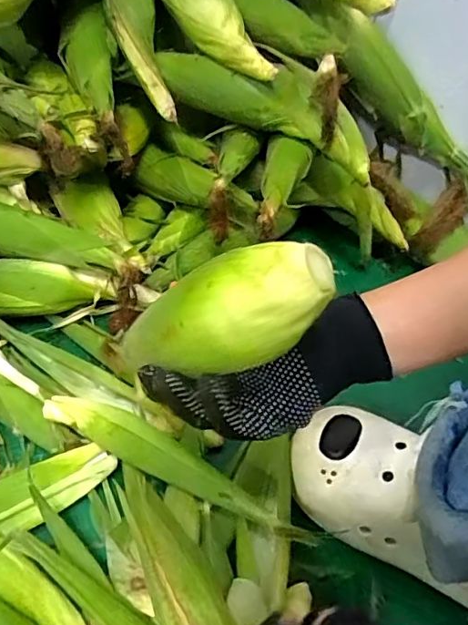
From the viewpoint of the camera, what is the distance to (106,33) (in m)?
0.576

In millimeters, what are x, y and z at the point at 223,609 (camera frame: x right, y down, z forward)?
(-9, 193, 360)

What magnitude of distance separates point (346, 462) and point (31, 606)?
0.916ft

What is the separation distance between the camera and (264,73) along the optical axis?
1.756 feet

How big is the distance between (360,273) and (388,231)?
2.90 inches

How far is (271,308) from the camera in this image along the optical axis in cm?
25.7

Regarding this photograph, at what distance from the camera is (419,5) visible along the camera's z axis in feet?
1.927

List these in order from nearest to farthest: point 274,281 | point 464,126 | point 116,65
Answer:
point 274,281 < point 116,65 < point 464,126

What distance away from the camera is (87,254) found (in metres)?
0.558

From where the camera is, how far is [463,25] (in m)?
0.594

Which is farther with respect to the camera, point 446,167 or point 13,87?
point 446,167

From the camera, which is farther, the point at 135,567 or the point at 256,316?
the point at 135,567

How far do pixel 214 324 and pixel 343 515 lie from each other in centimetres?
27.9

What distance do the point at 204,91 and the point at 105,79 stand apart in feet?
0.377

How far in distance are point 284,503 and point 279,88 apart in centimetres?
43.0

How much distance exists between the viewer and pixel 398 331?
1.128 feet

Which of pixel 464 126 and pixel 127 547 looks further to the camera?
pixel 464 126

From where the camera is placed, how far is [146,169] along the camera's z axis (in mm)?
646

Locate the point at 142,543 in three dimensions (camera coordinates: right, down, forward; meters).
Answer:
(-0.070, 0.169, 0.393)

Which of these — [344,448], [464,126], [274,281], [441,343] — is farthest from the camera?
[464,126]

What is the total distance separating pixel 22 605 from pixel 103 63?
1.763 ft

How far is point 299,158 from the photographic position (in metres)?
0.583

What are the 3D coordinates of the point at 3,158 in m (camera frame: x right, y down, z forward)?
(-0.269, -0.180, 0.556)
